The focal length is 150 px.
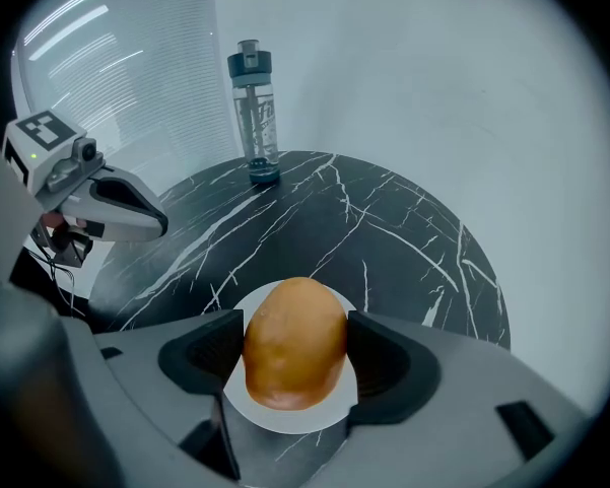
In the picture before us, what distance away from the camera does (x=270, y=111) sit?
0.658ft

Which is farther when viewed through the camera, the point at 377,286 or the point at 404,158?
the point at 404,158

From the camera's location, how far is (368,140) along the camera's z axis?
1.296 ft

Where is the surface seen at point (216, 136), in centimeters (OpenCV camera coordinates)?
(-54.3, -66.3, 73.5)

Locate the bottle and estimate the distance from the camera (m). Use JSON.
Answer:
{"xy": [255, 115], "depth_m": 0.196}

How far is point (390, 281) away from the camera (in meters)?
0.19

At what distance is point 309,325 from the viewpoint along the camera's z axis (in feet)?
0.24

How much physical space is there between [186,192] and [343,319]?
0.40 m

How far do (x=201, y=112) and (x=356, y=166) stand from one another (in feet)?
3.01

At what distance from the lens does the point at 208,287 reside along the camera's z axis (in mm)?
172

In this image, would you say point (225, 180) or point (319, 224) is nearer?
point (319, 224)

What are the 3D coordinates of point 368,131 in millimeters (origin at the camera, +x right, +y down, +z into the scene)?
(197, -337, 378)

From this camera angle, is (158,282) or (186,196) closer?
(158,282)

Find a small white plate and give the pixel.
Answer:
(278, 413)

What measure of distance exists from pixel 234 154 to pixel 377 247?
3.618 ft

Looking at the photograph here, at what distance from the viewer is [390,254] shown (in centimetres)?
21.2

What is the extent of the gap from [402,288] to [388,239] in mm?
79

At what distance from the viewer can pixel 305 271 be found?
0.627 ft

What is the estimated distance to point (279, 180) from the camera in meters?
0.31
